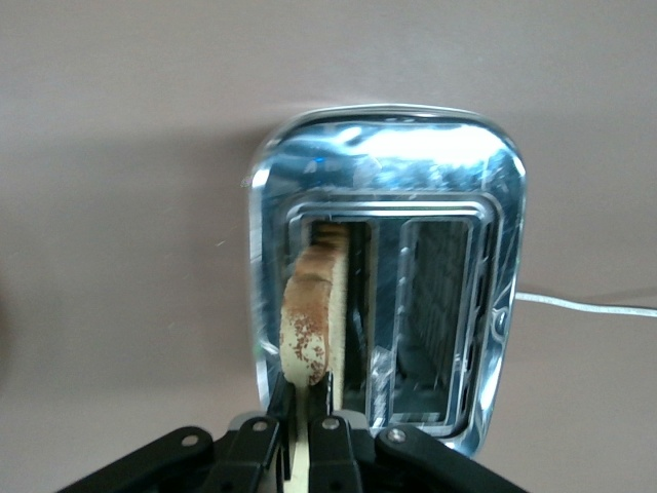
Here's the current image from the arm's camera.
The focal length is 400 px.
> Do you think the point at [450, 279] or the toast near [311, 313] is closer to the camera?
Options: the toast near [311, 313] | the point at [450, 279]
the toast near [311, 313]
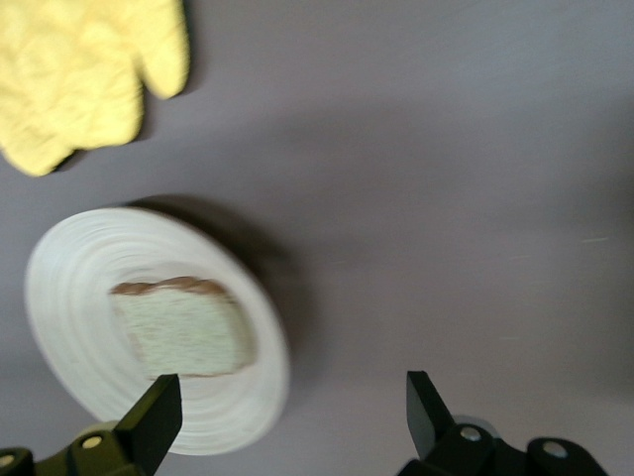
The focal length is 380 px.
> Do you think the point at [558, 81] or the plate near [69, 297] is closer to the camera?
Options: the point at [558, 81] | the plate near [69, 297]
the point at [558, 81]
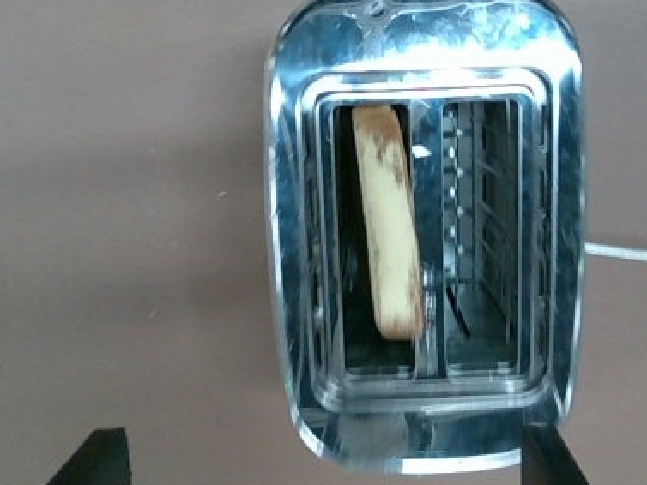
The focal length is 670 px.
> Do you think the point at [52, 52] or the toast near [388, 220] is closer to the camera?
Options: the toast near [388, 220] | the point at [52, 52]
the toast near [388, 220]
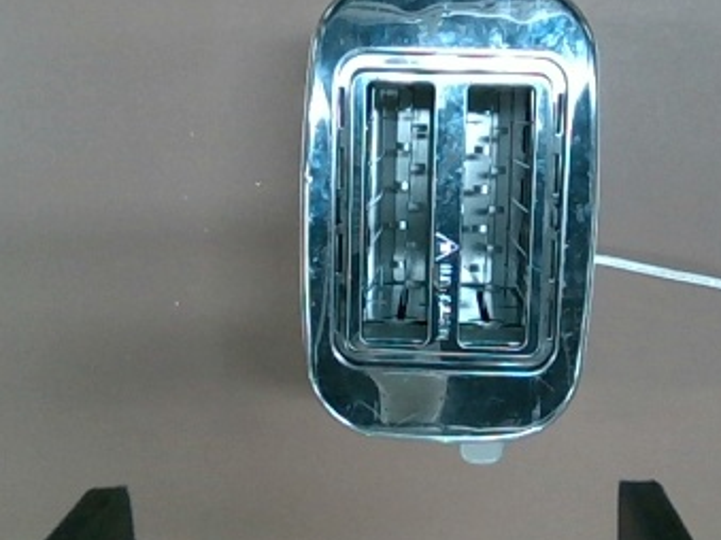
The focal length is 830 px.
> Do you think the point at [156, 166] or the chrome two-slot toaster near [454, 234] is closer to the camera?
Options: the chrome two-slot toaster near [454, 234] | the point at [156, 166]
the chrome two-slot toaster near [454, 234]
